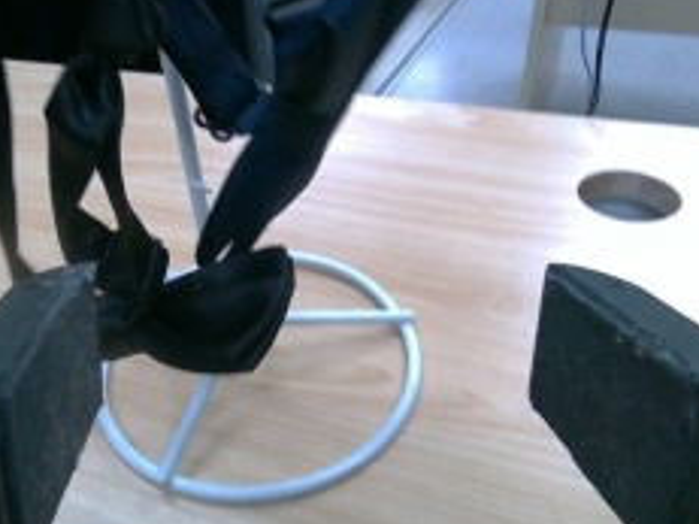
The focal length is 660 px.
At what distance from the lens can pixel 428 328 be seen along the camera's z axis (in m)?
0.291

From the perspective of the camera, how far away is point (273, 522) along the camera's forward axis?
220 millimetres

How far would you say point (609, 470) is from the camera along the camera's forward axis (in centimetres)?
9.2

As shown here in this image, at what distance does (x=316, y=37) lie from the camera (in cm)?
14.1

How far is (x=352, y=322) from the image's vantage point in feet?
0.942

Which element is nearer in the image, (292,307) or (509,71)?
(292,307)

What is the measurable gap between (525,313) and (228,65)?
0.595 feet

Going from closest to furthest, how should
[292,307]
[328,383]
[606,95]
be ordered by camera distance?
1. [328,383]
2. [292,307]
3. [606,95]

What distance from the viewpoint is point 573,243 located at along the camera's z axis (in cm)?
33.6

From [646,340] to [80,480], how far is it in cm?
21.2

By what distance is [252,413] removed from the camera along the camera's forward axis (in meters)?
0.255

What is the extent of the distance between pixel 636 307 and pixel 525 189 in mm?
291

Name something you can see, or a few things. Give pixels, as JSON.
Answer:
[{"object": "ring", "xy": [352, 455]}, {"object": "lowest bow tie", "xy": [210, 310]}]

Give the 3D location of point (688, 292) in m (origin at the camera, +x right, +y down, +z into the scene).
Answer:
(0.147, 0.014, 0.307)

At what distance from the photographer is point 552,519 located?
222 millimetres

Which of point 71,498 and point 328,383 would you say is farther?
point 328,383

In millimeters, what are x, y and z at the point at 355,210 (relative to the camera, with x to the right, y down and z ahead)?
(2, -28, 363)

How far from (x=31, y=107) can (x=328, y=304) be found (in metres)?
0.332
